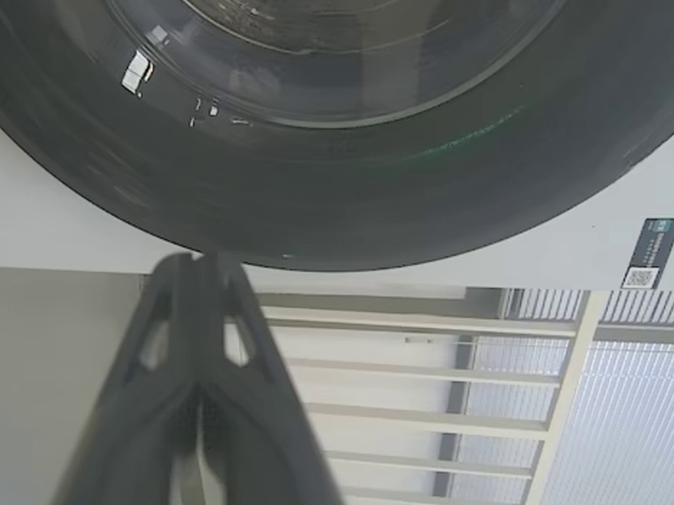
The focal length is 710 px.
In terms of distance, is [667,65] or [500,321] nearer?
[667,65]

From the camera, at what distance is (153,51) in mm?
415

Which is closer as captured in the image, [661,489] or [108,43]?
[108,43]

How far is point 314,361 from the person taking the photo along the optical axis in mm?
1662

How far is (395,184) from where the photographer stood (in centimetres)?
42.6

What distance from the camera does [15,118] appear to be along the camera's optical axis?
386 mm

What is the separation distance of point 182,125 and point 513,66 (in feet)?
0.636

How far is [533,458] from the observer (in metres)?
1.757

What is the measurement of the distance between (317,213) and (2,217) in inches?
9.85

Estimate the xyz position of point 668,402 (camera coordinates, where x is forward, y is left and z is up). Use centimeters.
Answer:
(172.4, -71.0, -31.7)

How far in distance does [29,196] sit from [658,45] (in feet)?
1.341

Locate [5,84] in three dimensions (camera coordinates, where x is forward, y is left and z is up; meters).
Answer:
(0.370, 0.188, 0.094)

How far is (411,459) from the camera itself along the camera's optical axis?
5.762ft

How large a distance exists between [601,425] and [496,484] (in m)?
0.273

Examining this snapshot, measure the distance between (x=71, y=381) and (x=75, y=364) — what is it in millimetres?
30

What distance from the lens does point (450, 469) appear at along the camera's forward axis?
1730mm

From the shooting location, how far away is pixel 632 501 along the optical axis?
6.388ft

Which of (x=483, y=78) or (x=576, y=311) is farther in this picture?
(x=576, y=311)

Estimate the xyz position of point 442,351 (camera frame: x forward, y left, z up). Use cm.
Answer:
(162.8, -22.0, -20.9)

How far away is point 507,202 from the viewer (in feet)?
1.395

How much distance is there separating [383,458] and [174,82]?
4.846ft
